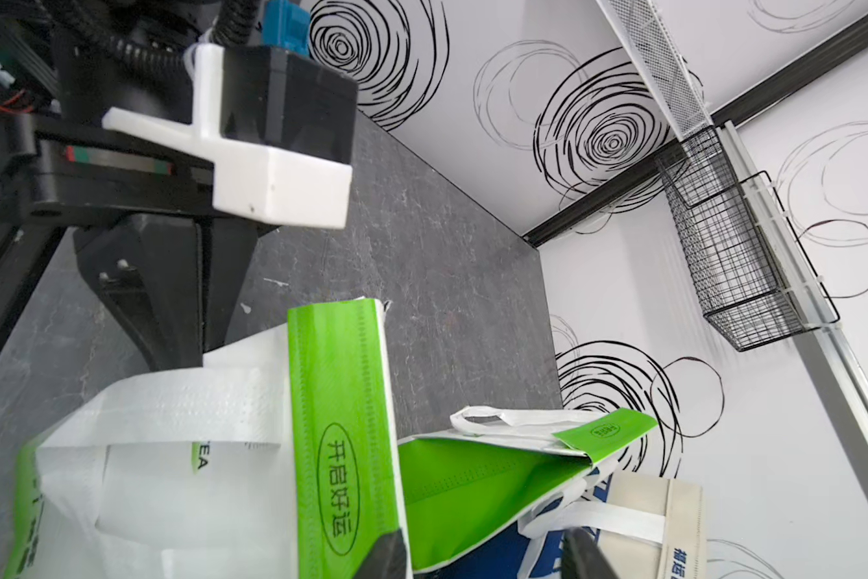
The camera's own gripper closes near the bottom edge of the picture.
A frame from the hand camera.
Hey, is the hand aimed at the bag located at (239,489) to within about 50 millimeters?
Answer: no
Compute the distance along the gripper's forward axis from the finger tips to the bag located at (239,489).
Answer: 5.2 centimeters
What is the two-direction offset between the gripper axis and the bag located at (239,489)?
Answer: 9.2 centimeters to the left, 4.2 centimeters down
